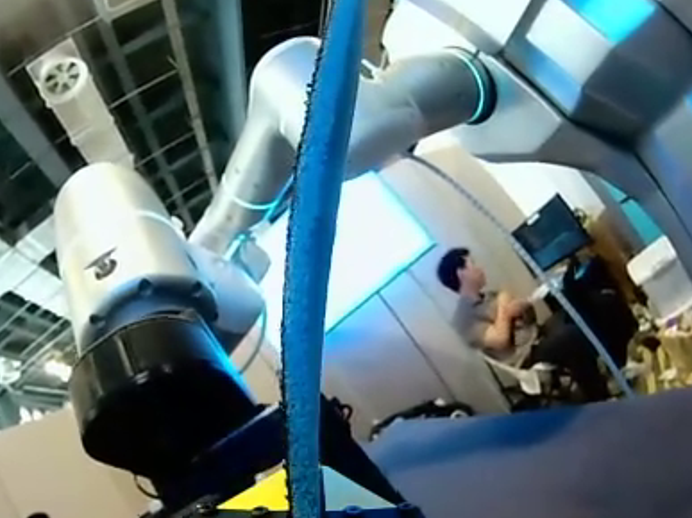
Point <13, 233> is farther from the camera than point <113, 177> by 3.3 meters.
The 3D distance between point <13, 233> and point <521, 461> comes to 5.6 meters.
Point <530, 65> lies at a distance from point <195, 61> of about 4.9 meters.
